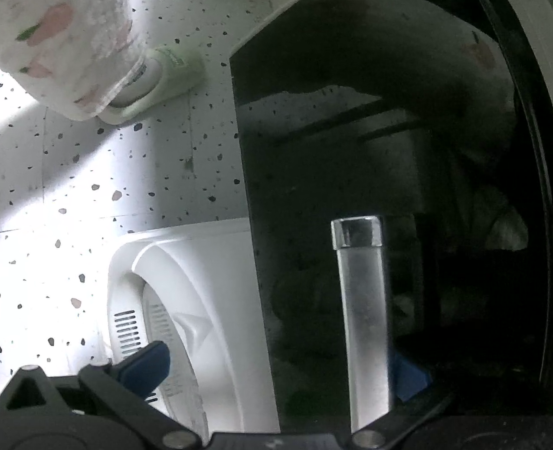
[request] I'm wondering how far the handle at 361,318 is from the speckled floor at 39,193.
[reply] 55.1 centimetres
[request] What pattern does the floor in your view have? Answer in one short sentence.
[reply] The floor is pale with scattered dark speckles.
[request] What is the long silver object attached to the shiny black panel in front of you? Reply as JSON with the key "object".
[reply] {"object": "handle"}
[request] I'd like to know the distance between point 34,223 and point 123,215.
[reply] 16.8 centimetres
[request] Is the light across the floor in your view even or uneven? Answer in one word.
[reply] Uneven
